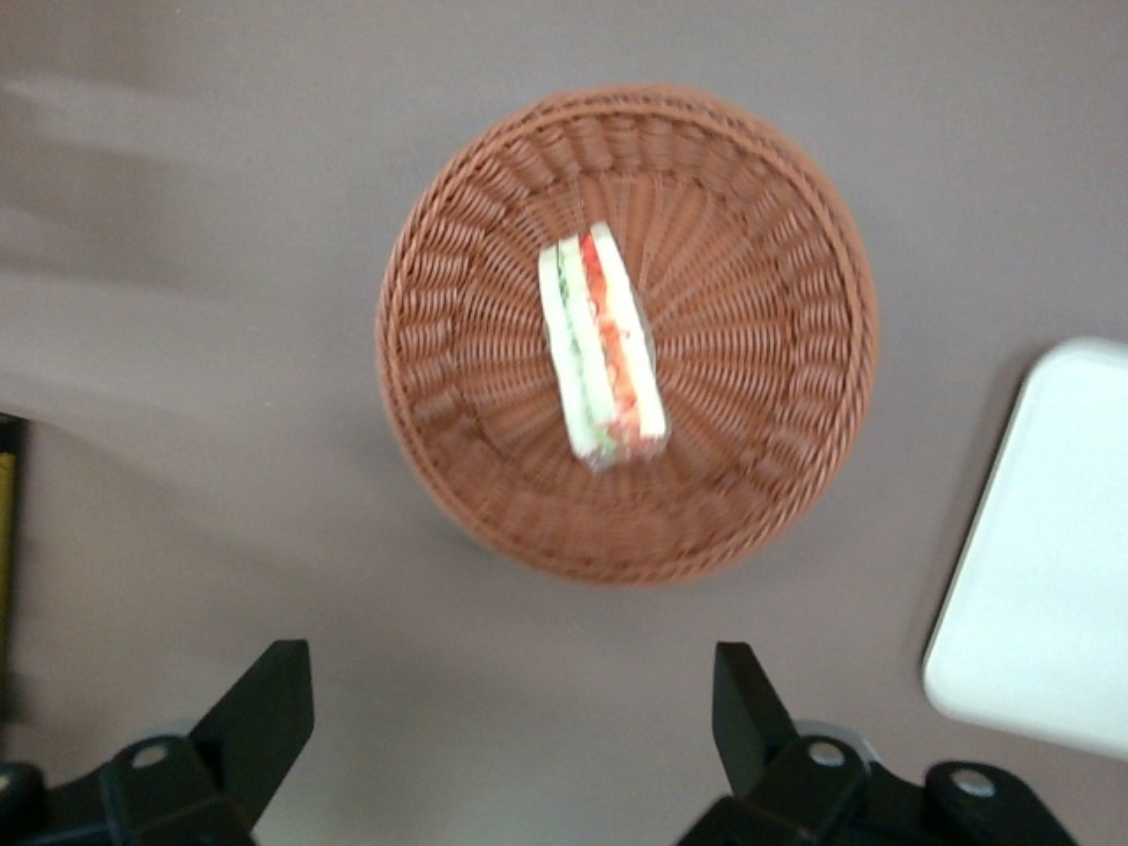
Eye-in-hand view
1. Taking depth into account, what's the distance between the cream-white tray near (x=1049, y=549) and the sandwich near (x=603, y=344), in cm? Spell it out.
Thirty-five centimetres
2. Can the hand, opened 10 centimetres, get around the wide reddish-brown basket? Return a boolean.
False
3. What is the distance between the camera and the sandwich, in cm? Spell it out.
Thirty-six centimetres
